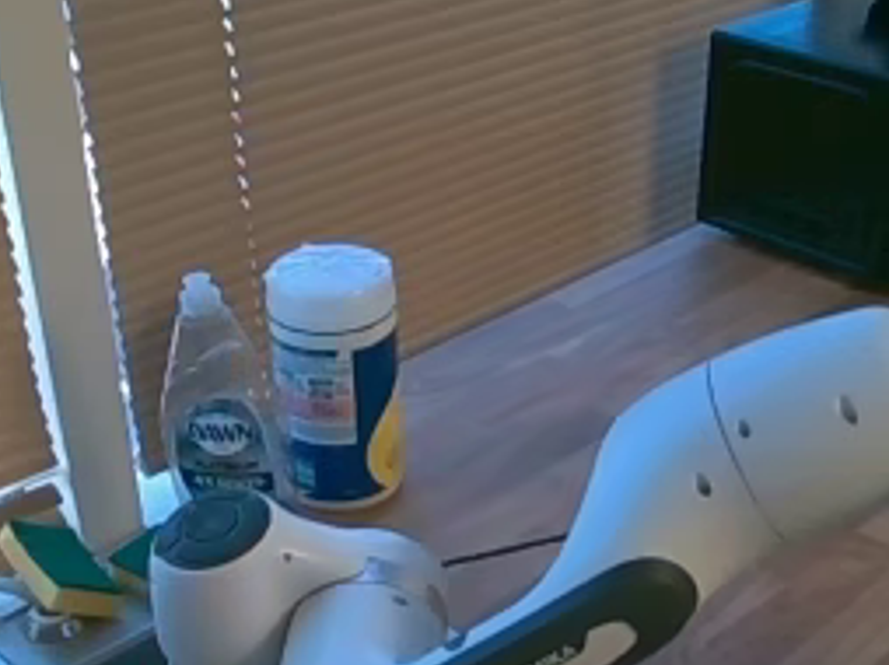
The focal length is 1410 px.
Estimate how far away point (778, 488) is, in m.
0.714
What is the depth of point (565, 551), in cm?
74.0
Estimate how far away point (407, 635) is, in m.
0.808
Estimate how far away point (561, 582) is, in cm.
73.2
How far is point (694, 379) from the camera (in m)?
0.747
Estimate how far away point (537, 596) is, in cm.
73.6
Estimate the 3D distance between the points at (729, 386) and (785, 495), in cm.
6.3
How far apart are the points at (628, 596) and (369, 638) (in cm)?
15.9
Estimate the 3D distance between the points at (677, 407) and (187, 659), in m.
0.330
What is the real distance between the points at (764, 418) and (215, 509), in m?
0.324
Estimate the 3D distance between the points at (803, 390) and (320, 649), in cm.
30.0
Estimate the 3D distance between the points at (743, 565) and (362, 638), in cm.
21.5
